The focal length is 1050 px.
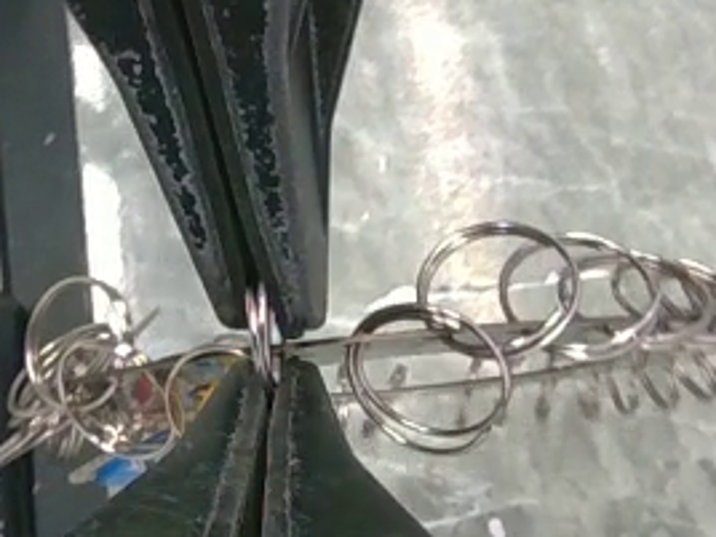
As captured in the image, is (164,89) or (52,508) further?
(52,508)

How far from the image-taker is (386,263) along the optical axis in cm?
39.2

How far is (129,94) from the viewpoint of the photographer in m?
0.116

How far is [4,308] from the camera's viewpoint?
386 millimetres

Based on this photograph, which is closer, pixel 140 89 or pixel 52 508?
pixel 140 89

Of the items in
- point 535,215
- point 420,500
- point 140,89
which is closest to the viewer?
point 140,89

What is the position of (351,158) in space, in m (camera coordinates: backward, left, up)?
(-0.402, 0.003, 0.042)

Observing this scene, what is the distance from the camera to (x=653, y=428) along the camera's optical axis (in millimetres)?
378

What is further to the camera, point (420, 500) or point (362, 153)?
point (362, 153)

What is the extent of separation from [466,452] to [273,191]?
0.261 m

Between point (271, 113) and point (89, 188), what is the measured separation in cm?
29.6

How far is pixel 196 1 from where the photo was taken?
111mm

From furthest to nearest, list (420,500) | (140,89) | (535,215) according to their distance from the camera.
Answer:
1. (535,215)
2. (420,500)
3. (140,89)

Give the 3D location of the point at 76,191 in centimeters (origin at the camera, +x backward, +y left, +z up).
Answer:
(-39.9, 10.8, 3.0)

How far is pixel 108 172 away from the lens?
400 millimetres

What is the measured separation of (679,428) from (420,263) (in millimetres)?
109

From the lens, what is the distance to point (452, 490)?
1.221 ft

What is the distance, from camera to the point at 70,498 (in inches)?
14.65

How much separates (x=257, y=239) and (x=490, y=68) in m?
0.297

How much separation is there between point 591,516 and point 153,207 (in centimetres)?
19.5

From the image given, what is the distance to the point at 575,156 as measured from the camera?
402mm

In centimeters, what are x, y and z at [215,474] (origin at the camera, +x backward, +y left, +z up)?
(-10.0, 1.4, -2.0)
